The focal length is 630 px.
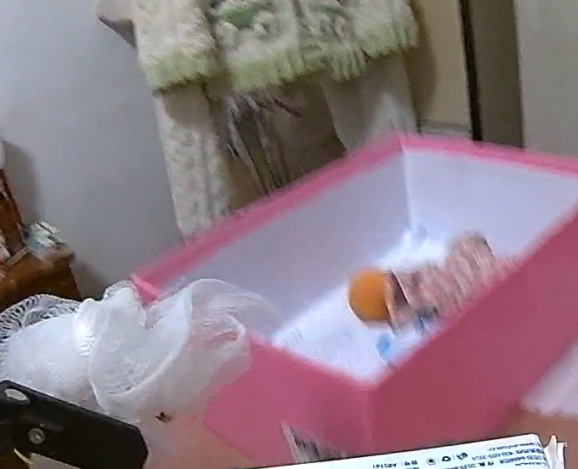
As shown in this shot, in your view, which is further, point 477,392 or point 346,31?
point 346,31

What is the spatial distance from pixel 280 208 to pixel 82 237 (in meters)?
1.31

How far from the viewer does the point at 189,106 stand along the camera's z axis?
115.0cm

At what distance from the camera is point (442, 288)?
41.8cm

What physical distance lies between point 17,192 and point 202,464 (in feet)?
4.34

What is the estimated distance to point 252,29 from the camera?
1107 millimetres

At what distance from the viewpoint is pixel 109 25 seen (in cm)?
160.0

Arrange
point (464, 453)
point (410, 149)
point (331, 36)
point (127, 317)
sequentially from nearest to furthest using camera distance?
point (464, 453), point (127, 317), point (410, 149), point (331, 36)

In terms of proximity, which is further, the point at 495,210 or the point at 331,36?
the point at 331,36

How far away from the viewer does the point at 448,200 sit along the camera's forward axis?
0.55 meters

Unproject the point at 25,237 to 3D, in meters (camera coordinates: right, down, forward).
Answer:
(-0.596, -0.018, 1.353)

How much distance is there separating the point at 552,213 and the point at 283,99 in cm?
121.5

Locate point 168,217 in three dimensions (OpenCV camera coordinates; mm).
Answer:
(-352, -56, 1844)

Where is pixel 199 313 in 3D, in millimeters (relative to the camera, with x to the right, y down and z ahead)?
(-30, 25, 207)

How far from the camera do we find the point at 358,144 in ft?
4.71

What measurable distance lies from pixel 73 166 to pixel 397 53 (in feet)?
2.83

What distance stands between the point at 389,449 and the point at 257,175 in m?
1.52

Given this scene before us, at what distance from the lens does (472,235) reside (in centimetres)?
46.4

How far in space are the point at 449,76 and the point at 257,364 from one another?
1.16 metres

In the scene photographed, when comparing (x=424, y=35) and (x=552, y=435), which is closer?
(x=552, y=435)

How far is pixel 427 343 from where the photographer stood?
0.28m

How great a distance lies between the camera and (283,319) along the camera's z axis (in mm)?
503

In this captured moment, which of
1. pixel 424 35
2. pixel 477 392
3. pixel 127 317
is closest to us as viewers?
pixel 127 317
